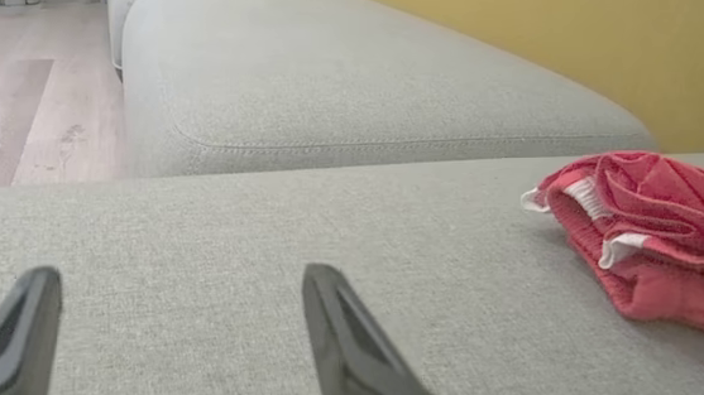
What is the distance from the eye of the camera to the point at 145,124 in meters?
0.72

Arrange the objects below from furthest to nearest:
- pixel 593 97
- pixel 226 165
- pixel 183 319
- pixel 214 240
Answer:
pixel 593 97 > pixel 226 165 > pixel 214 240 > pixel 183 319

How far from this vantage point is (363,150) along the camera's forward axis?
65.1 cm

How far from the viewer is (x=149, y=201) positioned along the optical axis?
0.37m

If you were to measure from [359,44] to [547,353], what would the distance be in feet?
2.27

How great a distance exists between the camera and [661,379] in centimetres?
27.2

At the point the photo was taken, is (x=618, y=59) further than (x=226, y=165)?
Yes

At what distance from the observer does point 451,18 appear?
1.26m

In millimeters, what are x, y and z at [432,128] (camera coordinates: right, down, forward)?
(78, -71, 687)

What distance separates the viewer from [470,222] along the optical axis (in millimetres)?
380

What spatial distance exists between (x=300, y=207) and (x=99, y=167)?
106.9 cm

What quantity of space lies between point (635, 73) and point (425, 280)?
66.7 centimetres

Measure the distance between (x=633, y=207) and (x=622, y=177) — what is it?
0.65 inches

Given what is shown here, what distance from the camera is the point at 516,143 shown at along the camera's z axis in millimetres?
712

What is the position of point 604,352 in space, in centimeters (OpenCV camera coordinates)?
(9.9, 6.4, 28.0)

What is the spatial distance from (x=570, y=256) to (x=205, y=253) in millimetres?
186

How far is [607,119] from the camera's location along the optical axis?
789 millimetres

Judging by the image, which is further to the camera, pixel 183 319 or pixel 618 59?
pixel 618 59

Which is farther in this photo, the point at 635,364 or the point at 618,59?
the point at 618,59

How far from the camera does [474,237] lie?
36.0cm

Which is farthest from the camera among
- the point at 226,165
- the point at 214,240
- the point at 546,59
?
the point at 546,59

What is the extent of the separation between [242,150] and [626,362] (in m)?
0.41

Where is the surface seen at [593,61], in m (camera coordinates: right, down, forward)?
(0.308, -0.179, 0.937)
